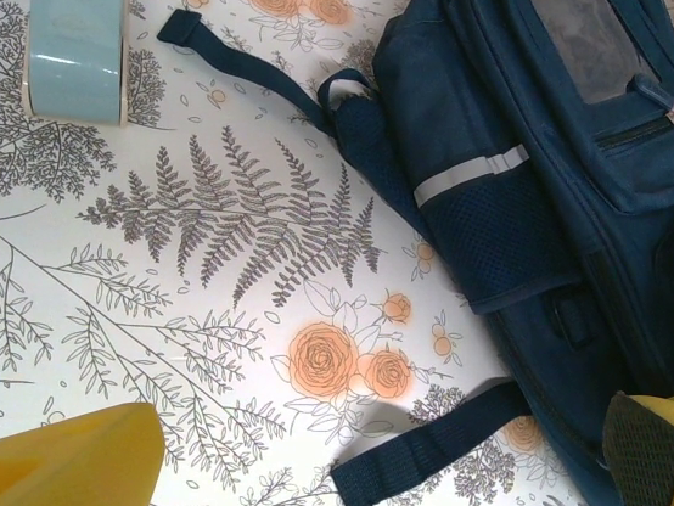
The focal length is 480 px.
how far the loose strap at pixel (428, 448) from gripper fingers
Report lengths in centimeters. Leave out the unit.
18

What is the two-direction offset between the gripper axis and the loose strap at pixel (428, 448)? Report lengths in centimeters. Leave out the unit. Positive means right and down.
3, 14

